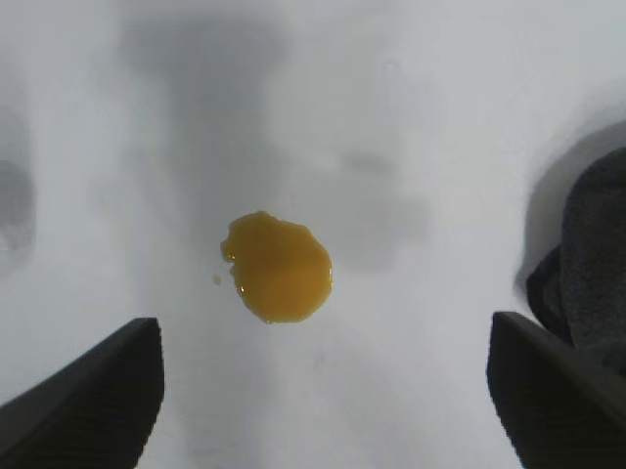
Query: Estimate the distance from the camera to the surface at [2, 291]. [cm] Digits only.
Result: 32.1
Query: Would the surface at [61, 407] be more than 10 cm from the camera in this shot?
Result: Nope.
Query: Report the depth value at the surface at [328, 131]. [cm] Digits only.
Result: 25.5
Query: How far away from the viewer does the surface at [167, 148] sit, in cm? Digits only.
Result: 28.3
